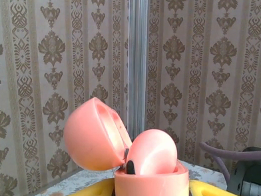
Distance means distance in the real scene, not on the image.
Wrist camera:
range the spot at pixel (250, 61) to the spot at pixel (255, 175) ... 473 mm
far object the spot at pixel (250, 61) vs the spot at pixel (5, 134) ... the spot at pixel (250, 61)
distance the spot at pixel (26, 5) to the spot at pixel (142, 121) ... 471 mm
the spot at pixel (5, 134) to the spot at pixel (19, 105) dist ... 61 mm
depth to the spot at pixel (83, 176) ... 615 mm
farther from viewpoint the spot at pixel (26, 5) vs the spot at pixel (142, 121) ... the spot at pixel (142, 121)
